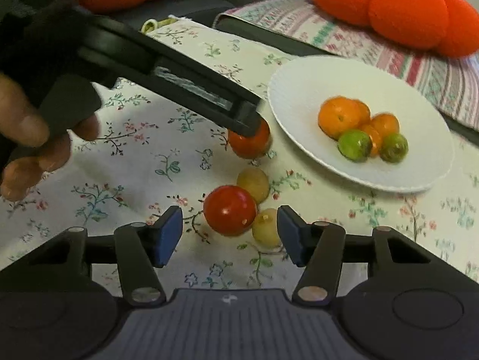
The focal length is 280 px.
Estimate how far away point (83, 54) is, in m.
0.10
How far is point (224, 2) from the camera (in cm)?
57.1
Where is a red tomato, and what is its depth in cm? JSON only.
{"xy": [229, 209], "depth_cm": 19.5}
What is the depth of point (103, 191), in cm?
22.5
